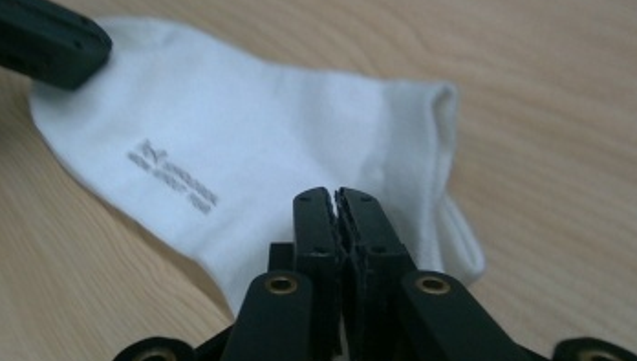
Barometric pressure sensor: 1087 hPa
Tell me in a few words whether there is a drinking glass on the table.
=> No, there isn't one.
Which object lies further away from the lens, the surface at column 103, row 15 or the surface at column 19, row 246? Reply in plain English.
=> I'd go with the surface at column 103, row 15.
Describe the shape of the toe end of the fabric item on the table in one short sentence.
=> The toe end is rounded.
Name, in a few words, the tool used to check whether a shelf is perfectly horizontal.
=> A spirit level
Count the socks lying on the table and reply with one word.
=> One
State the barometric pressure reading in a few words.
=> 1087 hPa
